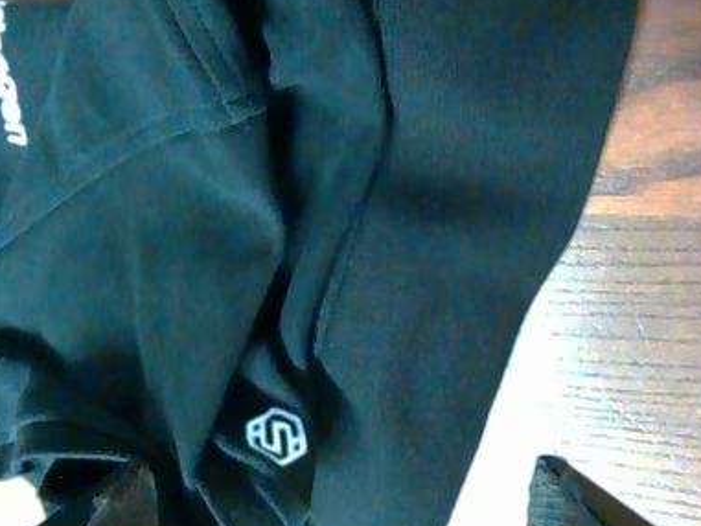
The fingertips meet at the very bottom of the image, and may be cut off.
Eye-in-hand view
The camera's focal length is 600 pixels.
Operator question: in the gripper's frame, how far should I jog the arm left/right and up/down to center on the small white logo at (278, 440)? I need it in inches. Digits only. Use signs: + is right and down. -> (-0.7, 1.8)
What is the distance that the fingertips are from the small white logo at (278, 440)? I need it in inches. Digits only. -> 3.4
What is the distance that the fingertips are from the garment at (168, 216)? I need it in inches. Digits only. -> 4.7
